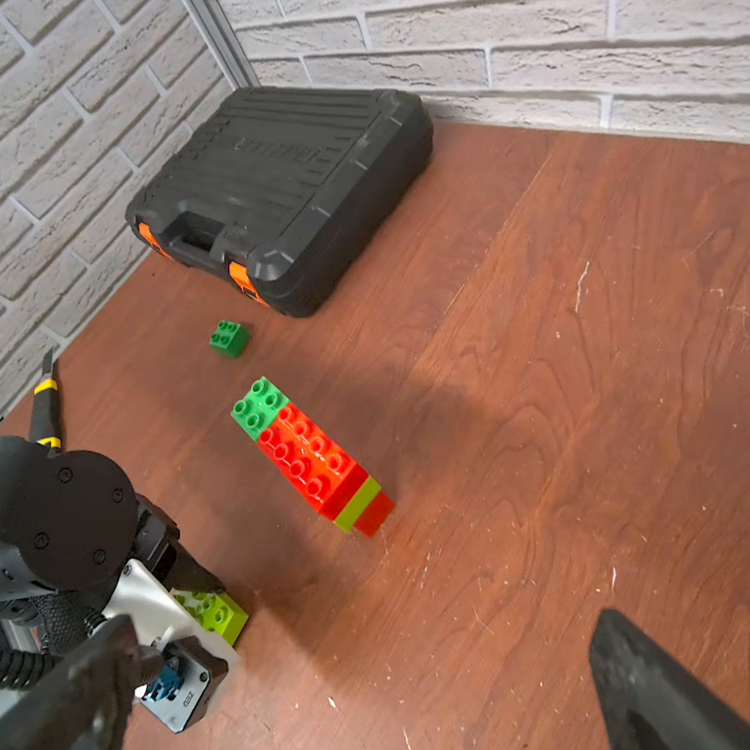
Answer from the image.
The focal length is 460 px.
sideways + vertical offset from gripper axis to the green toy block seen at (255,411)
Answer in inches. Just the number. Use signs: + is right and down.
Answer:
[-2.8, 2.3]
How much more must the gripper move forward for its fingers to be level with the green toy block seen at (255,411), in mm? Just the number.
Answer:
184
